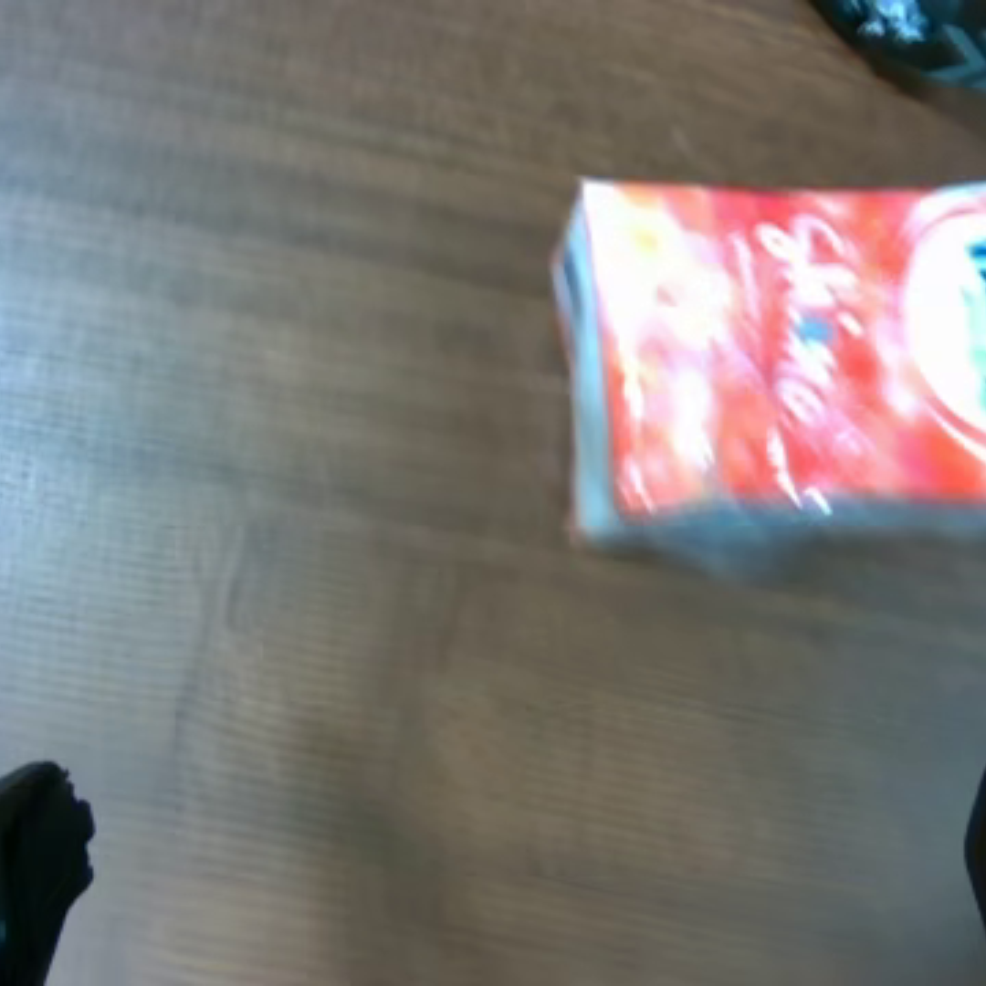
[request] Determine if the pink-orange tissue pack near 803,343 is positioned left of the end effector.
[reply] no
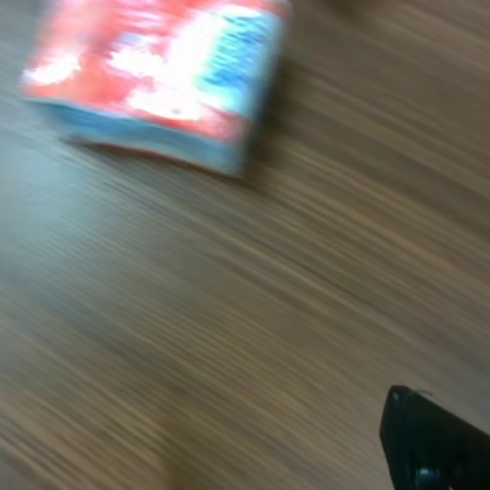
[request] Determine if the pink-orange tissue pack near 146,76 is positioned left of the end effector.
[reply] yes
